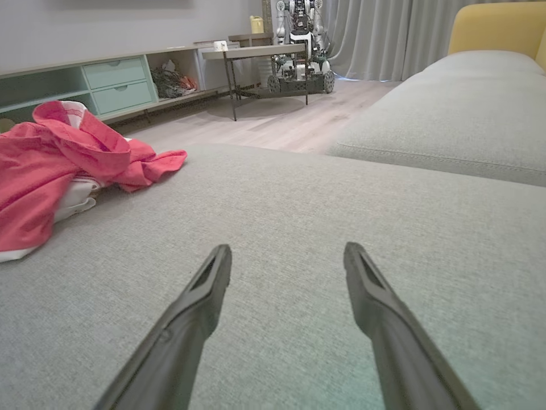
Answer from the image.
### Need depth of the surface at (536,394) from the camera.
approx. 4.5 in

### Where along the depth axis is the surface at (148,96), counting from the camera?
approx. 81.1 in

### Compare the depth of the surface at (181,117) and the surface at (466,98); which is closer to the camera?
the surface at (466,98)

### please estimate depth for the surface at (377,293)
approx. 3.2 in

